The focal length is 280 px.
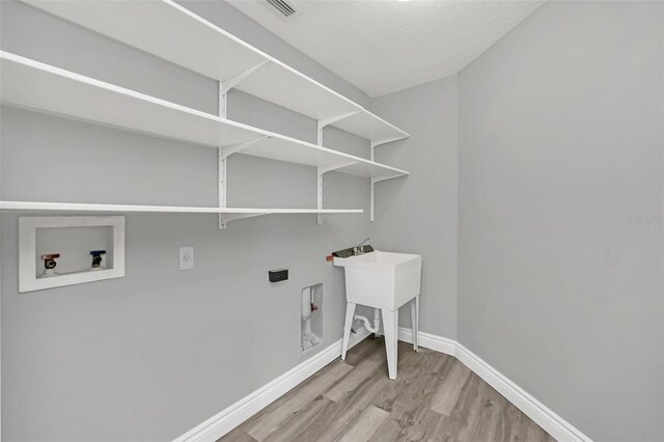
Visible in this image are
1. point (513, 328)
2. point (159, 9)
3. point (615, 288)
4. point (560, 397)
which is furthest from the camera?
point (513, 328)

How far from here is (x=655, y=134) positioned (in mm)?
1115

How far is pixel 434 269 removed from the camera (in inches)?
96.7

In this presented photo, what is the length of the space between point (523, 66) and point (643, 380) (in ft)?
5.51

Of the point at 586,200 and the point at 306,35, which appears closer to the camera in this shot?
the point at 586,200

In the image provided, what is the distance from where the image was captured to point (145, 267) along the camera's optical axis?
1225 millimetres

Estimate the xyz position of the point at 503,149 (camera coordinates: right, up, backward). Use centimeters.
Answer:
(113, 47, -187)

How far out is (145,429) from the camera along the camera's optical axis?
1226mm

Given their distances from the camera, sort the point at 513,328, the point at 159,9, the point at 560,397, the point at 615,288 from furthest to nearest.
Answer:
the point at 513,328 > the point at 560,397 > the point at 615,288 > the point at 159,9

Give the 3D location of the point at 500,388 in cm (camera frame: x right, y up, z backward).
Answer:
(110, -110, -186)

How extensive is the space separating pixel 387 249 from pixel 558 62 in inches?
69.7

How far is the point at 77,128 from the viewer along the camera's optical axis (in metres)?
1.03

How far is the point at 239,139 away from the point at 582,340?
1.94m

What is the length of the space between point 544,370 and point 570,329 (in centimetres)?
31

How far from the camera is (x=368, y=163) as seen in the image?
2004mm

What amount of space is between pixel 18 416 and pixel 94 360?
23 cm

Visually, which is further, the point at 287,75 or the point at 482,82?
the point at 482,82

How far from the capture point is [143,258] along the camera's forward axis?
1.22m

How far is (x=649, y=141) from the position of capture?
1.13 m

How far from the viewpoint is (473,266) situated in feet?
7.08

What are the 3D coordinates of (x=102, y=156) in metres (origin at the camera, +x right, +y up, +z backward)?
(-0.89, 0.25, -1.10)

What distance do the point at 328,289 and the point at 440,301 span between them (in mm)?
984

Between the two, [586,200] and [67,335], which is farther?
[586,200]
